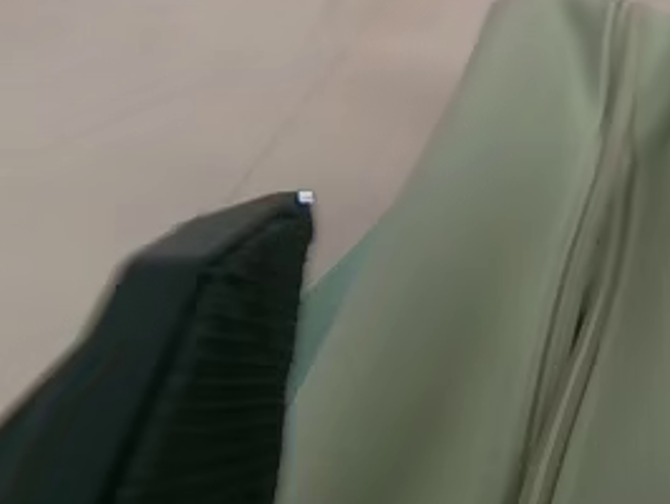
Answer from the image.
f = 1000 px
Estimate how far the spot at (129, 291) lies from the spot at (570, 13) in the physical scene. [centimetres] roughly 16.2 centimetres
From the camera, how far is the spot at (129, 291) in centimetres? The depth is 8.0 centimetres.
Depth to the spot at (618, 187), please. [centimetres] Its depth is about 18.4 centimetres.
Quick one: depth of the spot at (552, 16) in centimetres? Approximately 21.5 centimetres.
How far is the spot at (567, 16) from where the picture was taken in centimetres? 21.4 centimetres from the camera.
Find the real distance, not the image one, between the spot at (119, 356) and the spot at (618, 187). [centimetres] I get 13.2 centimetres.
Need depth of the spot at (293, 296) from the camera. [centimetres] Roughly 9.9 centimetres from the viewpoint.
